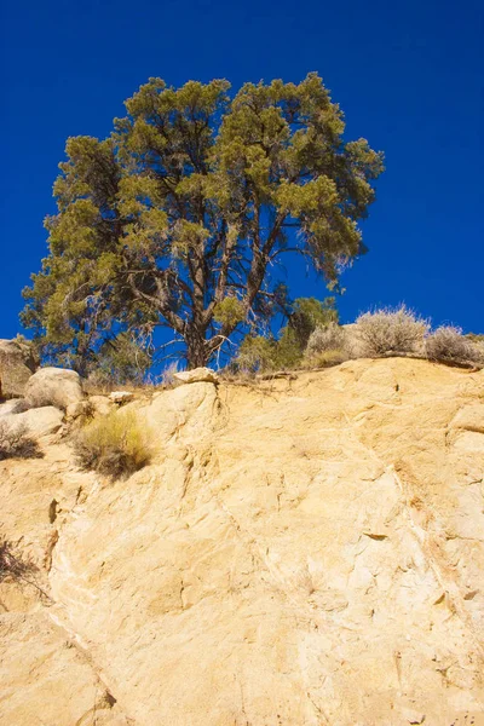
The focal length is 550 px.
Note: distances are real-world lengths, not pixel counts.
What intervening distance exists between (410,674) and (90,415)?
6.15 meters

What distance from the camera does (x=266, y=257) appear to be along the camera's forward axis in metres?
12.6

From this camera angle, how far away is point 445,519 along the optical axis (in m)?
5.95

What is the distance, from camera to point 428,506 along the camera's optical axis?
6125mm

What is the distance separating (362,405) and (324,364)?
2086mm

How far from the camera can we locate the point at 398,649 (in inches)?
203

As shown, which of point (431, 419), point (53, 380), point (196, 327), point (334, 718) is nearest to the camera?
point (334, 718)

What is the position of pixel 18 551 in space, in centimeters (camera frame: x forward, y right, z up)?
(664, -271, -228)

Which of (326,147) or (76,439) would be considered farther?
(326,147)

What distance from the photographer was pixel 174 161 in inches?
537

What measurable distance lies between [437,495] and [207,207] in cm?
924

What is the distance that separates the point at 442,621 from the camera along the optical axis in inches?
211

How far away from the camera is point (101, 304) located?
12203 mm

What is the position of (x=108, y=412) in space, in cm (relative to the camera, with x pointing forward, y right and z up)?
(910, -222, -81)

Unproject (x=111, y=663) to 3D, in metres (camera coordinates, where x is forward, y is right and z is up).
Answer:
(5.36, -1.27, -2.94)

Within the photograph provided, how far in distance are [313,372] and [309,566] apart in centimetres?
388

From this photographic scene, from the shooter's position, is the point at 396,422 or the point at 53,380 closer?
the point at 396,422

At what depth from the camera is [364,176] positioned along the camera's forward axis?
13.7m

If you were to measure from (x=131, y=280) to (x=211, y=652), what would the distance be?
9080 millimetres

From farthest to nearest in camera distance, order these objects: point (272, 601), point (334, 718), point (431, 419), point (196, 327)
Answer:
point (196, 327) → point (431, 419) → point (272, 601) → point (334, 718)

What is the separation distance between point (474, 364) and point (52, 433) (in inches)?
262

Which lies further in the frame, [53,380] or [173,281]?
[173,281]

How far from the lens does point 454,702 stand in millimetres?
4766
